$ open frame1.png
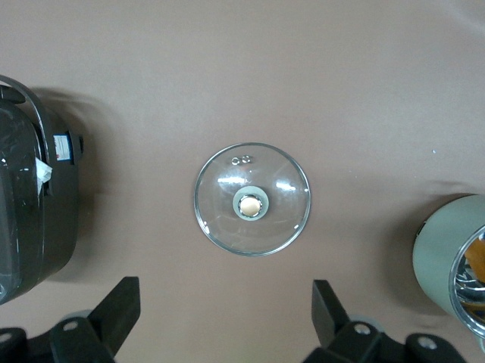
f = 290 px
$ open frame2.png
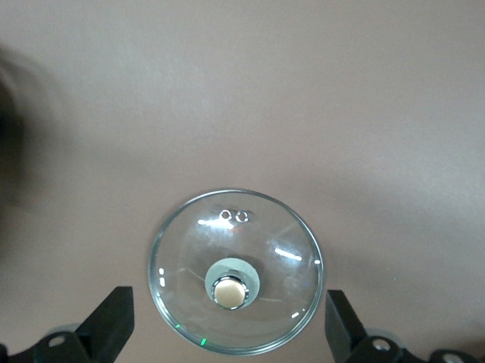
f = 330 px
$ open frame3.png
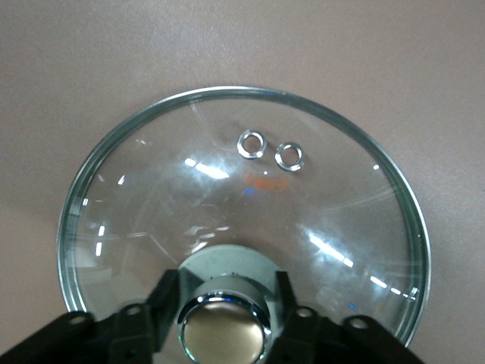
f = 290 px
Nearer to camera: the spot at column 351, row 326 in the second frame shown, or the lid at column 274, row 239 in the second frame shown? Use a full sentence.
Of the spot at column 351, row 326 in the second frame shown and the lid at column 274, row 239 in the second frame shown, nearest the camera position is the spot at column 351, row 326 in the second frame shown.
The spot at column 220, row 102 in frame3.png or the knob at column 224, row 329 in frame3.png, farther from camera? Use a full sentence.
Ranking the spot at column 220, row 102 in frame3.png and the knob at column 224, row 329 in frame3.png by depth, the farther comes out as the spot at column 220, row 102 in frame3.png.
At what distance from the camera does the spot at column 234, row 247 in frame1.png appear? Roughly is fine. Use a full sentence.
The spot at column 234, row 247 in frame1.png lies at roughly 25 in from the camera.
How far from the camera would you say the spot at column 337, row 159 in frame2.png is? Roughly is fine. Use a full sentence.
The spot at column 337, row 159 in frame2.png is at a depth of 17 in.
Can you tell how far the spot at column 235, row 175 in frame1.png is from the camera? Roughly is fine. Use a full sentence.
By my estimate, the spot at column 235, row 175 in frame1.png is 24 in from the camera.
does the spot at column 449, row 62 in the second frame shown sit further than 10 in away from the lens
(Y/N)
Y
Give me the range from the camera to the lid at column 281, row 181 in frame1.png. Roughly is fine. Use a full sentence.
The camera is separated from the lid at column 281, row 181 in frame1.png by 24 in.
